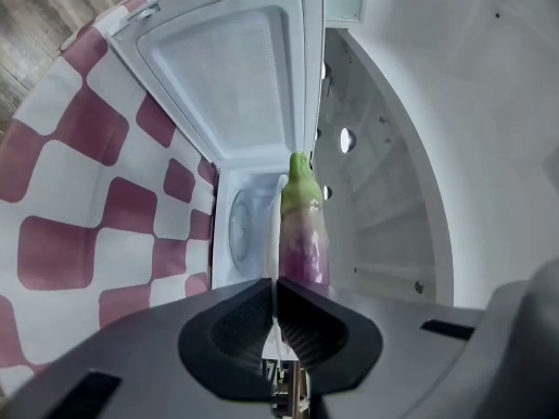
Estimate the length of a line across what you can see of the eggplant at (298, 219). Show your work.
Real size ≈ 3.1 cm
Edge pixels: (280, 219), (324, 219)
Apparent size = 324 - 280 = 44 px
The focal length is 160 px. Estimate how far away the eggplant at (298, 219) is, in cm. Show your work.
Depth = focal length * real size / apparent size = 160 * 3.1 / 44 = 11.3 cm
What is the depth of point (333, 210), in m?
5.423
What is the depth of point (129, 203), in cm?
17.9
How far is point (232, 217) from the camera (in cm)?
41.3
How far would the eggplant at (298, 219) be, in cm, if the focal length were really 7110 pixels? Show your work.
Depth = focal length * real size / apparent size = 7110 * 3.1 / 44 = 500.9 cm
